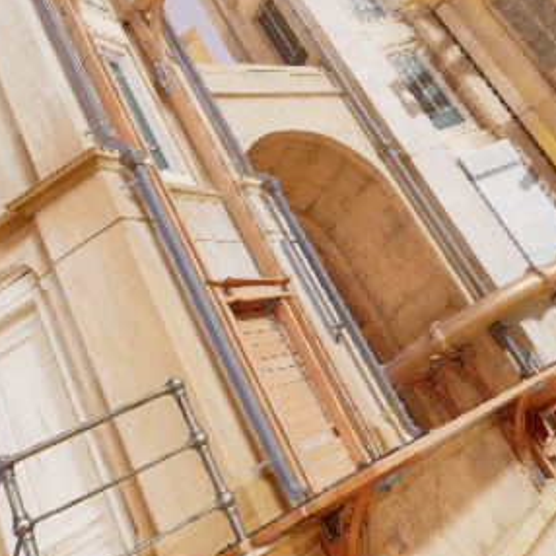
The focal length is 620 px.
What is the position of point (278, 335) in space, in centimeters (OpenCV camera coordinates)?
(5, 75, 848)

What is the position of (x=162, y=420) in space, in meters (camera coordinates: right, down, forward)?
(-1.16, 1.44, 6.58)

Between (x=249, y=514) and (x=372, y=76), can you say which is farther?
(x=372, y=76)

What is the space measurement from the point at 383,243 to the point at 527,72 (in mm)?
5689

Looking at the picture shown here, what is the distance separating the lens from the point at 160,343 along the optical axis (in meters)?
6.76

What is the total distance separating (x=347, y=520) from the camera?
393 cm

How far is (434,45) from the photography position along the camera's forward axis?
15.6 m

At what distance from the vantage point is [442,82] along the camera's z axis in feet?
50.9

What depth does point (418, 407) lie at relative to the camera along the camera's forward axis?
2453 cm

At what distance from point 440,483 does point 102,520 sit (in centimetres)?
383

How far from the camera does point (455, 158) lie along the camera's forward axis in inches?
562

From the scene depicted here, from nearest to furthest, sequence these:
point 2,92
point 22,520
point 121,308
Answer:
point 22,520, point 121,308, point 2,92

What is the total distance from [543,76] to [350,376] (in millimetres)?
10319

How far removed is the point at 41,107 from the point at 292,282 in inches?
161

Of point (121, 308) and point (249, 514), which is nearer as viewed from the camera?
point (249, 514)

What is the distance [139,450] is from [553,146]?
1215cm

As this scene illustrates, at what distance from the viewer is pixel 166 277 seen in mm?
7169

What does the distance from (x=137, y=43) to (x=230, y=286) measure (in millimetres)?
5337

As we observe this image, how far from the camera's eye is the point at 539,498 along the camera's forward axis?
19.3 feet

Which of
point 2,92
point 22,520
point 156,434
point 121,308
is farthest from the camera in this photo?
point 2,92

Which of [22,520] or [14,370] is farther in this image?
[14,370]

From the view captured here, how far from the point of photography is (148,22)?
35.3 ft

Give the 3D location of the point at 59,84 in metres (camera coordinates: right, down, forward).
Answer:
(-2.81, -2.54, 8.17)
